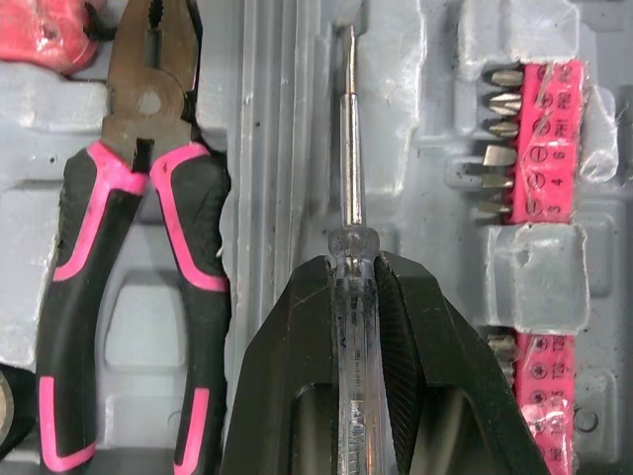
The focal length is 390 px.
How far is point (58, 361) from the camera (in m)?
0.11
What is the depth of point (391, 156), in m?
0.11
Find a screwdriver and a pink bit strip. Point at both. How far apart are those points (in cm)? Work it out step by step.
Screwdriver: at (354, 242), depth ≈ 10.3 cm
Pink bit strip: at (115, 175), depth ≈ 10.8 cm
Offset in the image plane ≈ 6.9 cm
Depth offset = 10.8 - 10.3 = 0.5 cm
Straight-line distance = √(offset in the image plane² + depth offset²) = √(6.9² + 0.5²) = 6.9 cm
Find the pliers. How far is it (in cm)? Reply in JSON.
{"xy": [148, 136], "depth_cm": 11.1}
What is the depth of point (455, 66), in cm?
11.5
